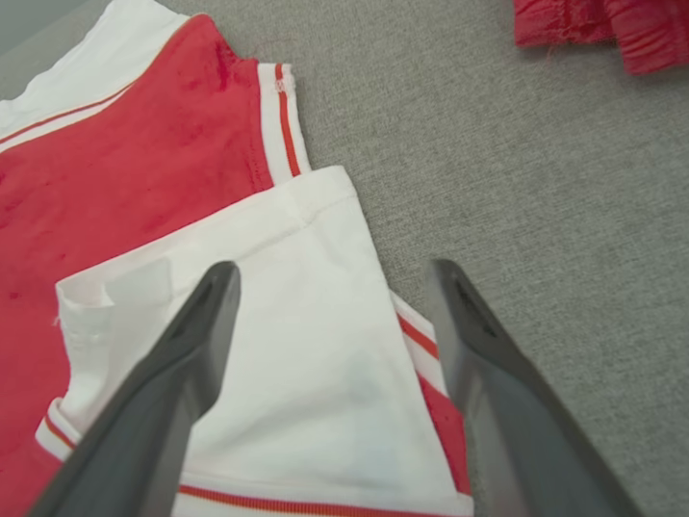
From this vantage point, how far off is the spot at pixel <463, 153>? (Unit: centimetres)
17.2 centimetres

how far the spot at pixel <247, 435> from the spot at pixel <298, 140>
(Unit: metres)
0.114 metres

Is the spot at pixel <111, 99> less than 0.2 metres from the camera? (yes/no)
No

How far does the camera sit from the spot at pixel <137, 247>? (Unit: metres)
0.191 metres

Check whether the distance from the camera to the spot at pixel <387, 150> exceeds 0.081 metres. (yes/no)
Yes

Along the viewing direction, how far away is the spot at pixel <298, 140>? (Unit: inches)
7.7 inches

